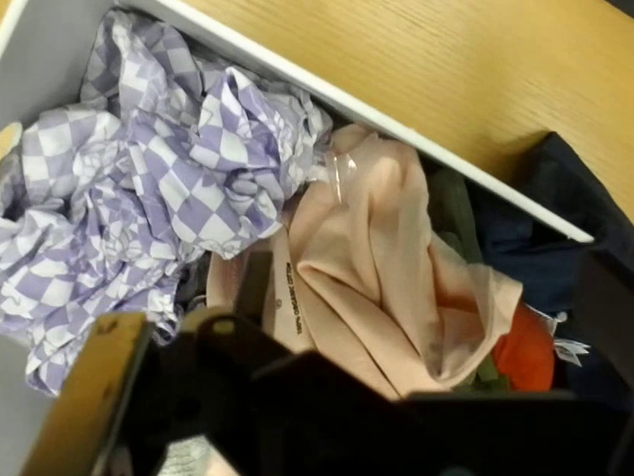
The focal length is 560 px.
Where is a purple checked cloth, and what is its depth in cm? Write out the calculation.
Location: (149, 175)
Edges: (23, 135), (197, 259)
Span in pixels = sqrt((197 - 23)**2 + (259 - 135)**2) = 214 px
Real span ~ 11.6 cm
Distance = focal length * real span / span in pixels = 560 * 11.6 / 214 = 30.4 cm
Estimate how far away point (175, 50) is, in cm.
36.3
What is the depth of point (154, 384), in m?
0.11
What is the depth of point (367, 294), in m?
0.30
